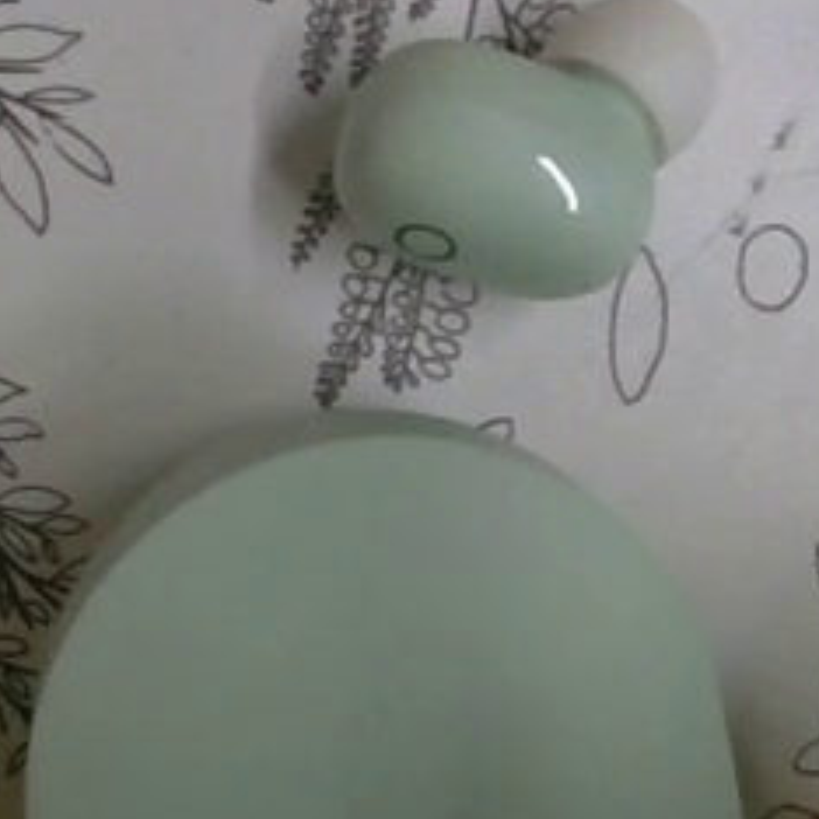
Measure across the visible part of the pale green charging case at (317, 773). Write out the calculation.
Physical size ≈ 3.9 cm
Endpoints: (29, 773), (733, 773)
Size in pixels = 733 − 29 = 704 px
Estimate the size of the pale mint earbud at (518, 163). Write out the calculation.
Physical size ≈ 2.5 cm
Endpoints: (345, 207), (702, 118)
Size in pixels = √((702 − 345)² + (207 − 118)²) = 368 px
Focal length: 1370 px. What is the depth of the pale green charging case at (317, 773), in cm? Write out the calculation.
Depth = focal length × physical size / size in pixels = 1370 × 3.9 / 704 = 7.6 cm
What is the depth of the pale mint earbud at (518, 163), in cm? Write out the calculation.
Depth = focal length × physical size / size in pixels = 1370 × 2.5 / 368 = 9.3 cm
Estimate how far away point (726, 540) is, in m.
0.102
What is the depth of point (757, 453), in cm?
10.2
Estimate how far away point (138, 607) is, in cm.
7.2
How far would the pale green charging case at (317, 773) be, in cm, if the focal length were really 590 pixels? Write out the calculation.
Depth = focal length × physical size / size in pixels = 590 × 3.9 / 704 = 3.3 cm
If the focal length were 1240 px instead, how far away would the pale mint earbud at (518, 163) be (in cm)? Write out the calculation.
Depth = focal length × physical size / size in pixels = 1240 × 2.5 / 368 = 8.4 cm
